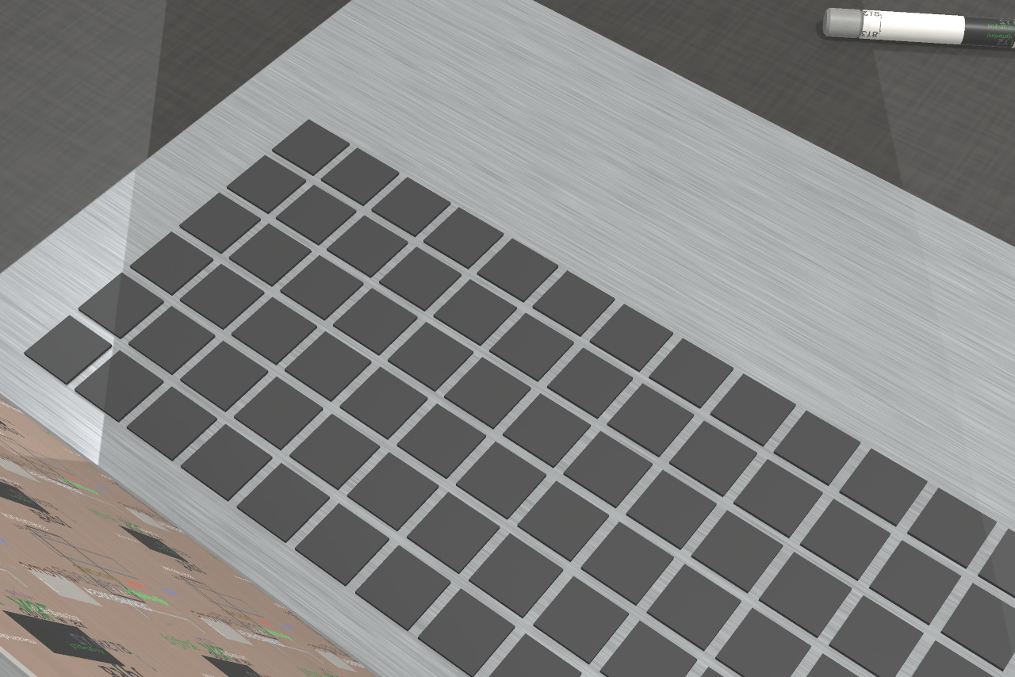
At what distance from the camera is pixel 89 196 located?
454 millimetres

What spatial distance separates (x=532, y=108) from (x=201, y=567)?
7.68 inches

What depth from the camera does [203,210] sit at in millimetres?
434

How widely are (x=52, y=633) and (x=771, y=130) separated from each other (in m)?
0.318

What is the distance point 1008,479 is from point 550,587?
120 millimetres

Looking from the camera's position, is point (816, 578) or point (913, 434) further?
point (913, 434)

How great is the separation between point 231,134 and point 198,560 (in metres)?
0.164

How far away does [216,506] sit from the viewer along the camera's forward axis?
1.231 feet

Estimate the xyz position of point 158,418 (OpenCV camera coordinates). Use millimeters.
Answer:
(-89, 20, 390)

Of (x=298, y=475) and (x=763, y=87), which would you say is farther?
(x=763, y=87)

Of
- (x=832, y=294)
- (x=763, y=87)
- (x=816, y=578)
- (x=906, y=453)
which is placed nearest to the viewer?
(x=816, y=578)

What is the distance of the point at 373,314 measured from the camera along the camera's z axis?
16.22 inches

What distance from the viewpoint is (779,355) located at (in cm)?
40.7

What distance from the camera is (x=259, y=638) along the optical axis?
0.286 m

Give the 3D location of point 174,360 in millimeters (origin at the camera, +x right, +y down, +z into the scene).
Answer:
(-87, 6, 401)

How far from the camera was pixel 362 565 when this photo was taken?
365mm

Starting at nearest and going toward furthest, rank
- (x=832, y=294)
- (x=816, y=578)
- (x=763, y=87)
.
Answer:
(x=816, y=578) → (x=832, y=294) → (x=763, y=87)

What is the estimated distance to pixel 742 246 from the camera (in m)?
0.431

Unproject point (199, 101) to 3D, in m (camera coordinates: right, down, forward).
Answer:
(-0.096, -0.074, 0.479)

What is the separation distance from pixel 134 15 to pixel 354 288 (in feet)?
0.490

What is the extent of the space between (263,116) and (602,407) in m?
0.143

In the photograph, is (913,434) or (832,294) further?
(832,294)

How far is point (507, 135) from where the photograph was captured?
1.495 feet
